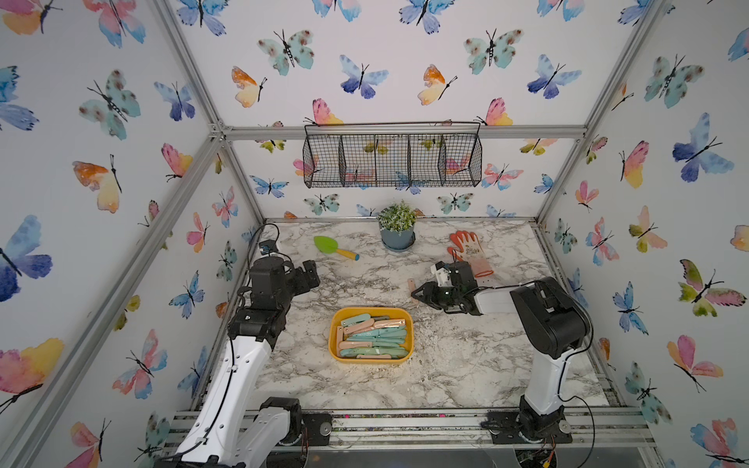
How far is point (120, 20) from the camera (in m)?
0.632
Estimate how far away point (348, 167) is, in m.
1.029
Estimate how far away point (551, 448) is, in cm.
72.7
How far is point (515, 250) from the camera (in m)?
1.136
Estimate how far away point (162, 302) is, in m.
0.773
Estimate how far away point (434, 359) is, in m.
0.869
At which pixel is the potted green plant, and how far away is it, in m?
(397, 220), 1.010 m
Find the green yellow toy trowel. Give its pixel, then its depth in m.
(327, 244), 1.161 m
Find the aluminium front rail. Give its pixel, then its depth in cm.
(390, 428), 76.7 cm
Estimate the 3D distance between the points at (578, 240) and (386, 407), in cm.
85.4
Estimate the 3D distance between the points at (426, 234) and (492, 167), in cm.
35.1
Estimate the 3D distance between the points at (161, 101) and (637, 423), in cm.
148.8
